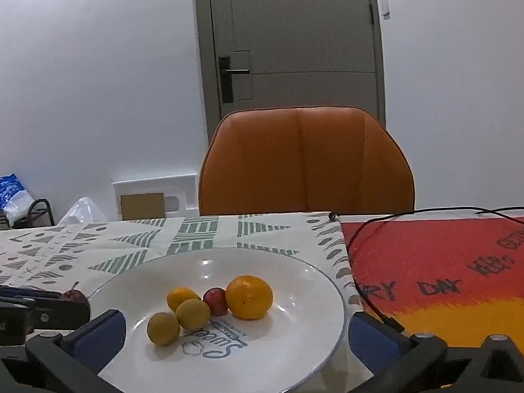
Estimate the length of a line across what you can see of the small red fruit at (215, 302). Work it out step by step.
Real size ≈ 2.4 cm
Edge pixels: (213, 287), (217, 316)
Apparent size = √((217 - 213)² + (316 - 287)²) = 29 px
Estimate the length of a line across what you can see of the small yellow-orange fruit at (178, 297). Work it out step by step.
Real size ≈ 2.5 cm
Edge pixels: (167, 304), (192, 290)
Apparent size = √((192 - 167)² + (304 - 290)²) = 29 px
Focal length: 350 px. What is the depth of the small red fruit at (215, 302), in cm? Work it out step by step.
Depth = focal length × real size / apparent size = 350 × 2.4 / 29 = 29.0 cm
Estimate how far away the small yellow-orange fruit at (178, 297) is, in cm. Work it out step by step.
Depth = focal length × real size / apparent size = 350 × 2.5 / 29 = 30.2 cm
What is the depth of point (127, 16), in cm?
146.8
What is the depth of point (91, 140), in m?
1.718
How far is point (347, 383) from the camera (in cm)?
20.4
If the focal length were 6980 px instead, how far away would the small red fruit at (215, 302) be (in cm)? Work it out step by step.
Depth = focal length × real size / apparent size = 6980 × 2.4 / 29 = 577.7 cm
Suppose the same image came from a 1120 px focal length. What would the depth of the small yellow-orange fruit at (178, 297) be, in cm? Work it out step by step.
Depth = focal length × real size / apparent size = 1120 × 2.5 / 29 = 96.6 cm
